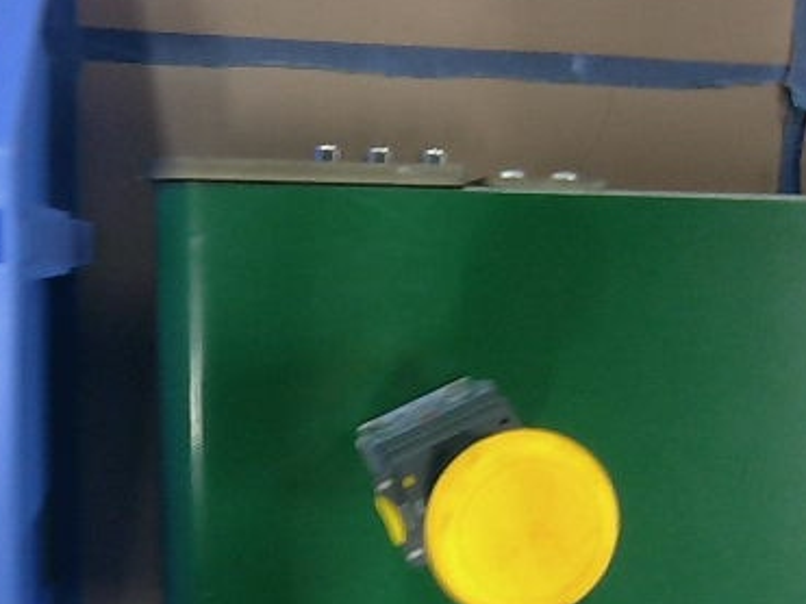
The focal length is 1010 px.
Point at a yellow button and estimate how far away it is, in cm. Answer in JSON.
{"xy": [524, 507], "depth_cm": 21.6}
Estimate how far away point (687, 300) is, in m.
0.274
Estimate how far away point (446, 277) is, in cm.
26.7
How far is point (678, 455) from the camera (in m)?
0.276
